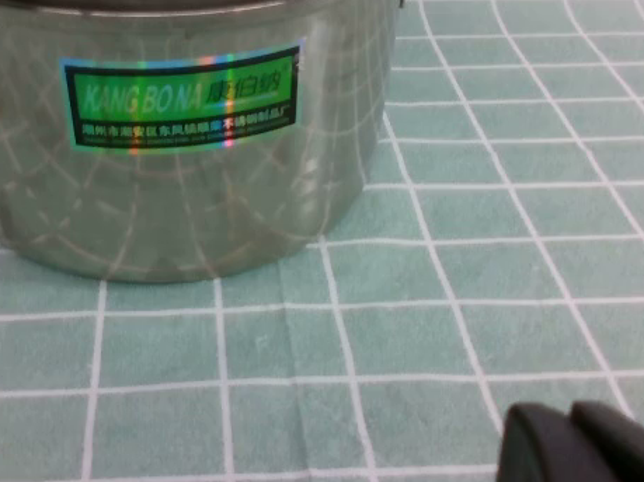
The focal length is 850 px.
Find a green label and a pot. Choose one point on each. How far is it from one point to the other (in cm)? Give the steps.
Green label: at (181, 95), depth: about 30.0 cm
Pot: at (159, 122), depth: about 30.6 cm
Difference in the image plane: about 1.2 cm
Depth difference = 30.6 - 30.0 = 0.6 cm
Distance = sqrt(difference in the image plane^2 + depth difference^2) = sqrt(1.2^2 + 0.6^2) = 1.3 cm
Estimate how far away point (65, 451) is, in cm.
30.0
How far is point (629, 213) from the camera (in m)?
0.412
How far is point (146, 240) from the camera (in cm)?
34.8
